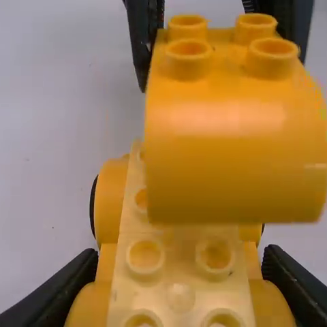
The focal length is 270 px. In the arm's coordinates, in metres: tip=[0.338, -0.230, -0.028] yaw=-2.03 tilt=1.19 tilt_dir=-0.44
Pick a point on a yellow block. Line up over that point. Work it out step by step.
Yellow block: pixel (235, 150)
Going straight down, the gripper lands at: (180, 262)
Offset right in the image ~ 0.012 m
Offset up in the image ~ -0.005 m (as if seen from straight overhead; perspective puts the point's pixel above the landing spot)
Image right, in the arm's axes = (cos(yaw), sin(yaw)) = (cos(-2.03), sin(-2.03)) = (-0.443, -0.896)
Image up, in the arm's axes = (-sin(yaw), cos(yaw)) = (0.896, -0.443)
Move = offset right * image right + offset up * image up = 0.012 * (-0.443, -0.896) + (-0.005) * (0.896, -0.443) = (-0.010, -0.009) m
Goal = tip + move = (0.338, -0.230) + (-0.010, -0.009) = (0.328, -0.239) m
Length of the move = sqrt((-0.010)**2 + (-0.009)**2) = 0.013 m
Lined up to begin with (within 0.02 m)? 0.013 < 0.02, so yes
